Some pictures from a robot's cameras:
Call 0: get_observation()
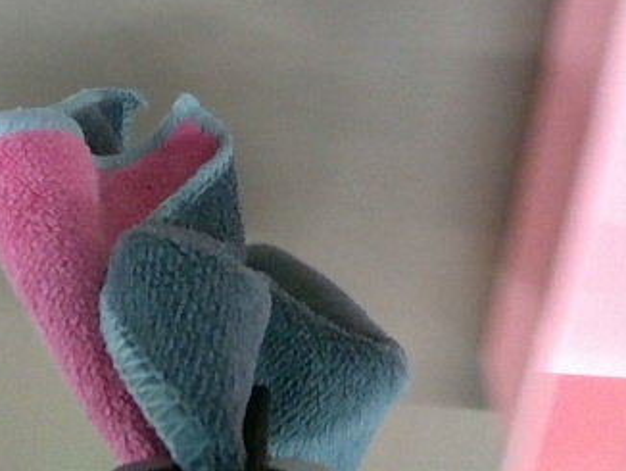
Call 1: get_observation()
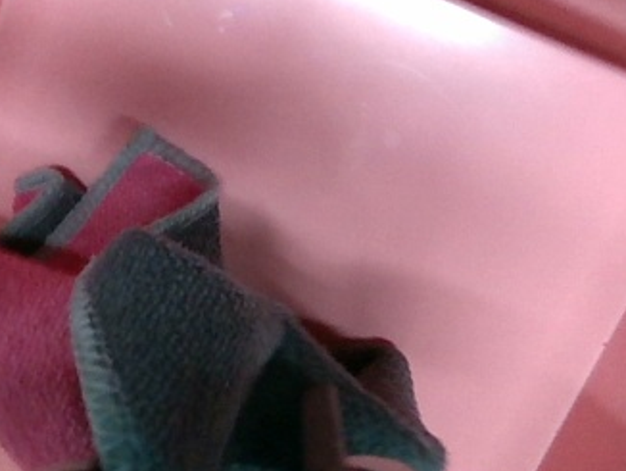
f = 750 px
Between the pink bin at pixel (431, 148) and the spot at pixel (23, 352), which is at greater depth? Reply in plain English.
Farther: the pink bin at pixel (431, 148)
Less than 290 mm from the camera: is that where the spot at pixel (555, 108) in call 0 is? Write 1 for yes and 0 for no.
0
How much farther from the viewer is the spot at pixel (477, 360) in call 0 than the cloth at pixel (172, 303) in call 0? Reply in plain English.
I'd say 349 mm.
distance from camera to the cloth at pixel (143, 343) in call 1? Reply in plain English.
That's 142 mm.
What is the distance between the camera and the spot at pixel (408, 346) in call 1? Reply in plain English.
261 mm, roughly.
